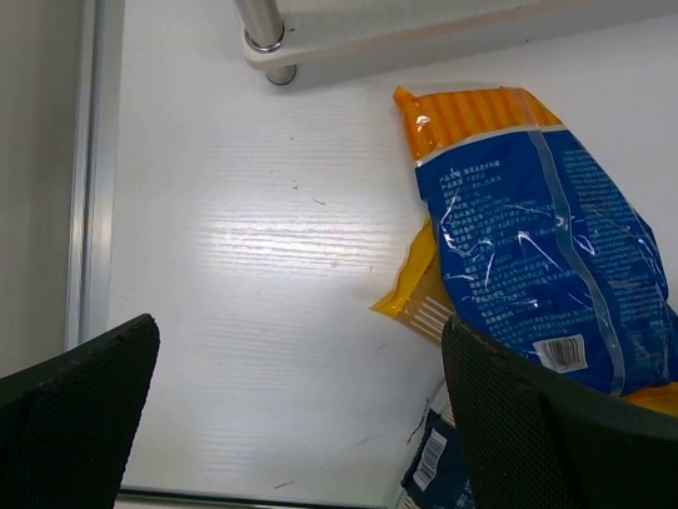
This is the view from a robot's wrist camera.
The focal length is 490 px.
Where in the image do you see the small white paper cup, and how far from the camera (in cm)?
I can't spot any small white paper cup.
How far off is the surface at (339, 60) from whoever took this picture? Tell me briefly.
Somewhere near 41.3 cm.
